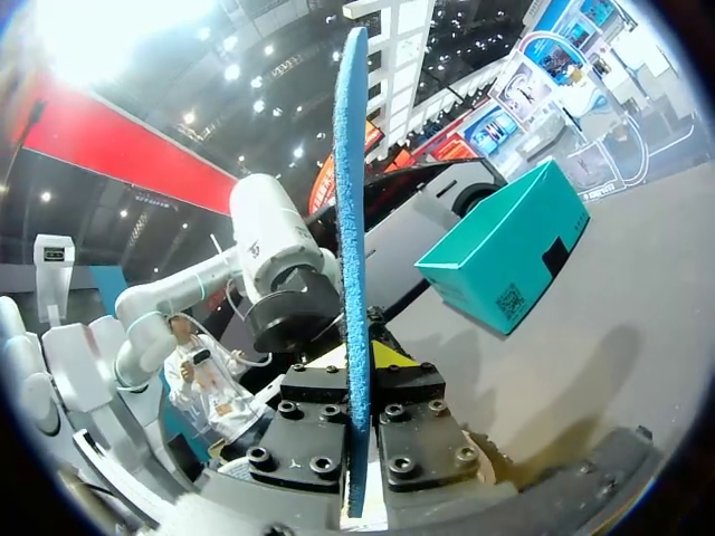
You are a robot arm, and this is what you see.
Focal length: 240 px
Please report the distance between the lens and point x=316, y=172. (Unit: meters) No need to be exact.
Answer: 6.5 m
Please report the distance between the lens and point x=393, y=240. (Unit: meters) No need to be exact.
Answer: 2.6 m
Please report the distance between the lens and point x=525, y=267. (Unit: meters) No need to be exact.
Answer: 0.3 m
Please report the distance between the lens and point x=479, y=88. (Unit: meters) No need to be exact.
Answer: 5.7 m
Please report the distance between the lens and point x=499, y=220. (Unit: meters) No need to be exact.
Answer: 0.6 m
